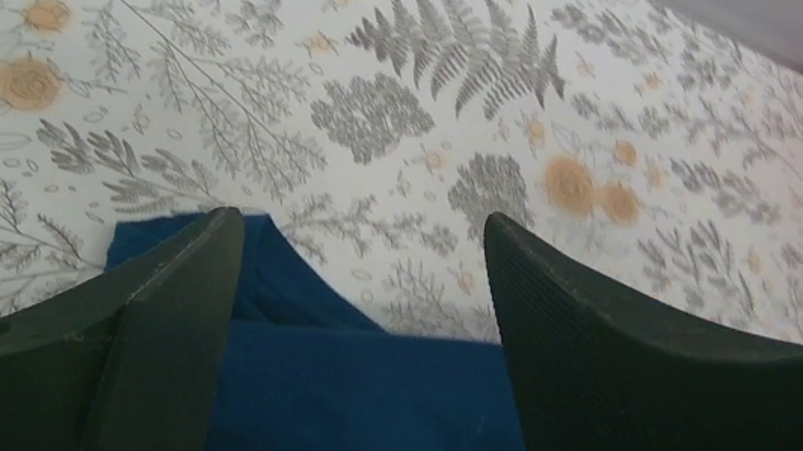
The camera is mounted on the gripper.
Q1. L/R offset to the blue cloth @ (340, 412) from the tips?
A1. 0.8 cm left.

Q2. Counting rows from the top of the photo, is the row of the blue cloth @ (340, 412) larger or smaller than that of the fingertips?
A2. Larger.

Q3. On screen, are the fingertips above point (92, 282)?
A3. Yes.

